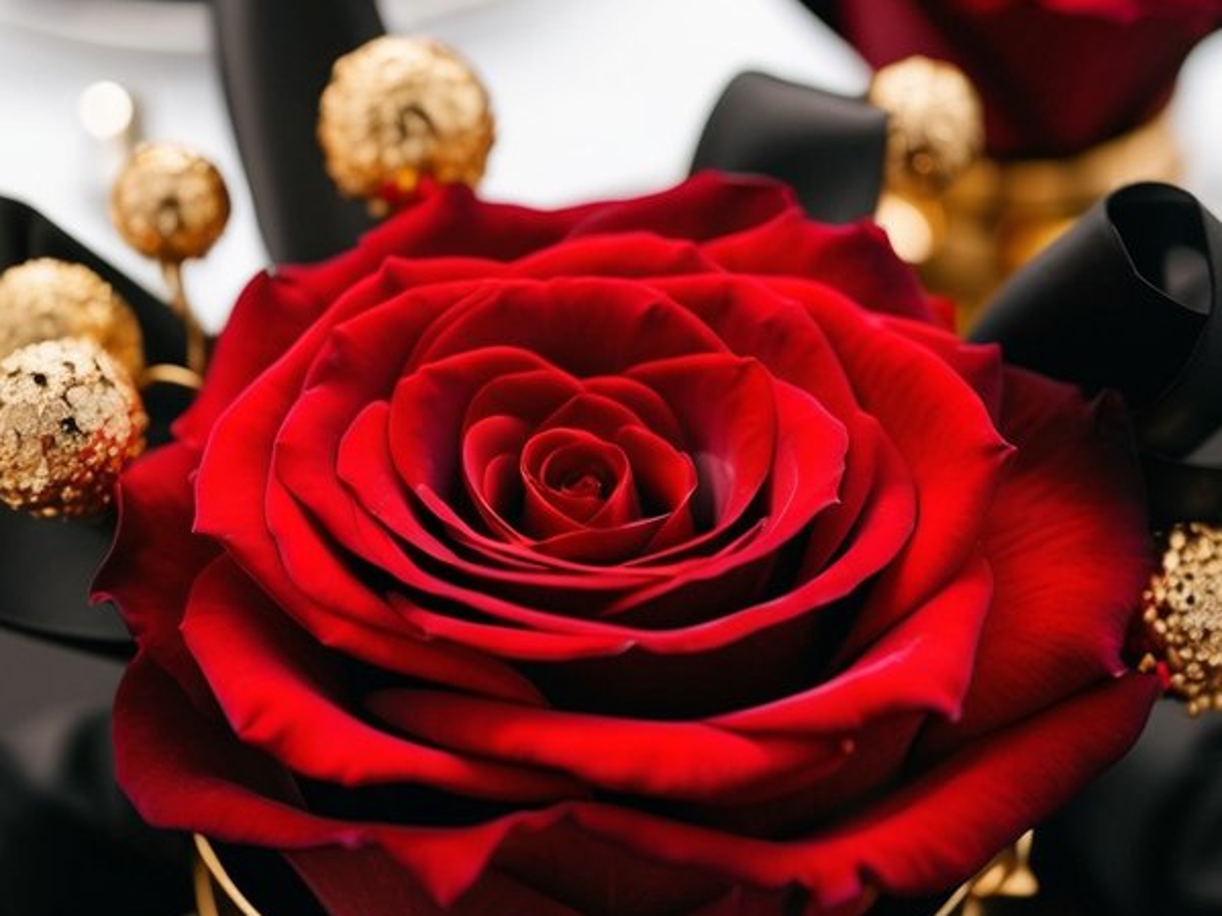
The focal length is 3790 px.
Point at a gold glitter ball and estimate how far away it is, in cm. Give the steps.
Position in the image: (1216, 615)
Endpoints: (1216, 529), (1218, 706)
Span in the image = sqrt((1218 - 1216)**2 + (706 - 529)**2) = 177 px
Physical span ~ 2.5 cm
Distance = focal length * physical span / span in the image = 3790 * 2.5 / 177 = 53.5 cm
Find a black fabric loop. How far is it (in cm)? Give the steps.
Position in the image: (5, 539)
Endpoints: (5, 623), (68, 235)
Span in the image = sqrt((68 - 5)**2 + (623 - 235)**2) = 393 px
Physical span ~ 5.8 cm
Distance = focal length * physical span / span in the image = 3790 * 5.8 / 393 = 55.9 cm
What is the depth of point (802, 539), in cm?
49.8
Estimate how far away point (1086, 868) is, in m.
0.65
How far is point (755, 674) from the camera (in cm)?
48.6
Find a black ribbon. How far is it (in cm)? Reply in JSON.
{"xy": [286, 35], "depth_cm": 64.5}
